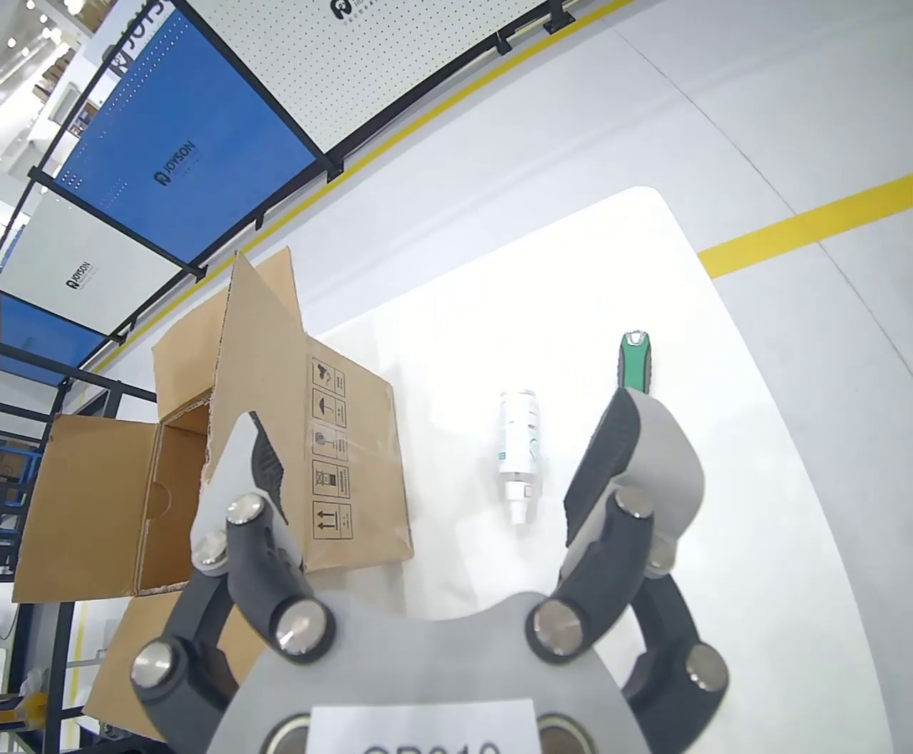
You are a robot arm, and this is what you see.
[INFO] the small bottle near (518, 459) real width: 39 millimeters
[INFO] the small bottle near (518, 459) max extent: 128 millimeters
[INFO] deeper of the small bottle near (518, 459) and the box near (118, 483): the box
[INFO] d(the box near (118, 483), the small bottle near (518, 459)): 497 millimeters
